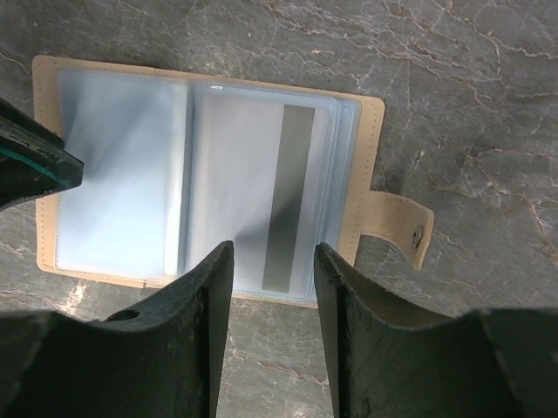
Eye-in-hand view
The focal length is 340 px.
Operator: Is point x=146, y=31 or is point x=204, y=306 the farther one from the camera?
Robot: point x=146, y=31
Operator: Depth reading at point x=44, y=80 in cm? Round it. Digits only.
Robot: 16
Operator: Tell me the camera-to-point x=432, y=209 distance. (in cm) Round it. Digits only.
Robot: 16
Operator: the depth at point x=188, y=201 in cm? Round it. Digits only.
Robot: 16
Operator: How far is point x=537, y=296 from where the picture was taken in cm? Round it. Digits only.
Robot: 17
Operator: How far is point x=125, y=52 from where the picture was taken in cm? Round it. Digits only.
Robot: 15
